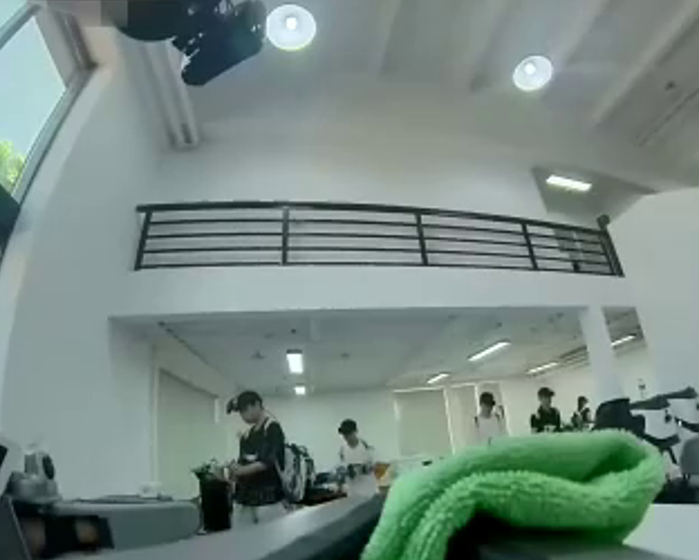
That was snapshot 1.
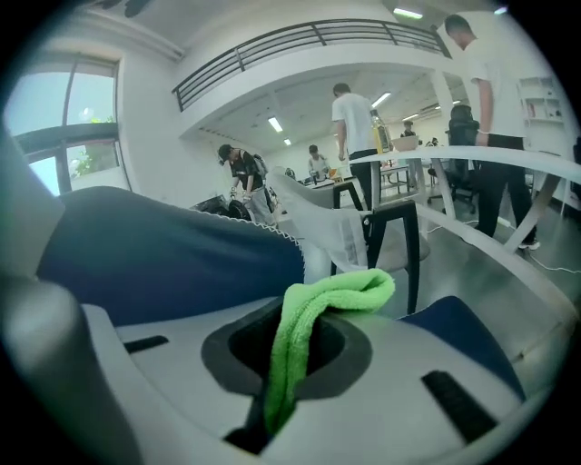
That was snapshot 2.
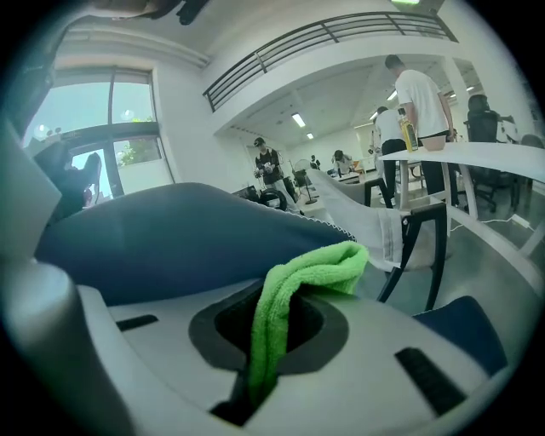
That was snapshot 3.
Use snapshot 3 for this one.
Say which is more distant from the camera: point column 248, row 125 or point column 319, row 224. point column 248, row 125
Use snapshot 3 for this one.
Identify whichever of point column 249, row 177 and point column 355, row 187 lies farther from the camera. My answer is point column 249, row 177.
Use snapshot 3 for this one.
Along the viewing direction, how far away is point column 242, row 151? Close to 3.28 meters.
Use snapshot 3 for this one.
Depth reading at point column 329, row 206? 0.40 meters or so.
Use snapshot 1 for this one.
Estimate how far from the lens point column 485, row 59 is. Its depth is about 4.20 meters.
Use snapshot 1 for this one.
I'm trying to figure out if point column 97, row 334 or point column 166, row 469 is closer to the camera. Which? The closer one is point column 97, row 334.
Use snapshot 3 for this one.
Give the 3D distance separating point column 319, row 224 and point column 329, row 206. approx 0.27 meters
